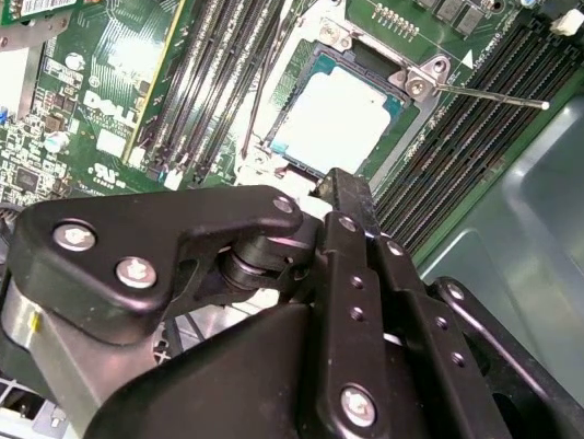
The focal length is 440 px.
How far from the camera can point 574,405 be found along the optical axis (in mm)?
94

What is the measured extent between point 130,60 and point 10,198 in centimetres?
11.7

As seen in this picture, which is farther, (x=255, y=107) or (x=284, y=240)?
(x=255, y=107)

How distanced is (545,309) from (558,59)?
112mm

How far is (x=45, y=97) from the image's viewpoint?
22.0 cm

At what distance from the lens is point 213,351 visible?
0.071 m

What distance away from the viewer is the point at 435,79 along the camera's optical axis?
0.657 ft

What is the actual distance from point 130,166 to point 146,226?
6.54 inches

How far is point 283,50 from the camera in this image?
199mm

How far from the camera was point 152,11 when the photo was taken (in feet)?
0.641

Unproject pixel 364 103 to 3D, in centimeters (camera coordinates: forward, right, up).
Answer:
(20.3, 3.4, 5.4)

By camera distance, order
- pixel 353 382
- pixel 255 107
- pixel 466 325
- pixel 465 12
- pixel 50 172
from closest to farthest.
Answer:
pixel 353 382, pixel 466 325, pixel 465 12, pixel 255 107, pixel 50 172

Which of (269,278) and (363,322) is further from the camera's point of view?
(269,278)

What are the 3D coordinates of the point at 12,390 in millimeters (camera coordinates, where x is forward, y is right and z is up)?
(249, -159, -97)

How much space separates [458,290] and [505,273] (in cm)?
8.7

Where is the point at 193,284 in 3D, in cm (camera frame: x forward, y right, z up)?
(10.4, -2.4, -1.5)

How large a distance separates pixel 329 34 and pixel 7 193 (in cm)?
20.2

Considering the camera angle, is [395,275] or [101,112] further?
[101,112]

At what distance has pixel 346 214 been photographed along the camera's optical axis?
0.429ft

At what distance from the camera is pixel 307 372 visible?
7.2 cm

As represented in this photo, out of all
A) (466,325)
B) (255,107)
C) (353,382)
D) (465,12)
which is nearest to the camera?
(353,382)

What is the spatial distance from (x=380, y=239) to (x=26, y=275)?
9.2 cm

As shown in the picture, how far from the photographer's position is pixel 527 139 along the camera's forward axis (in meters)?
0.212
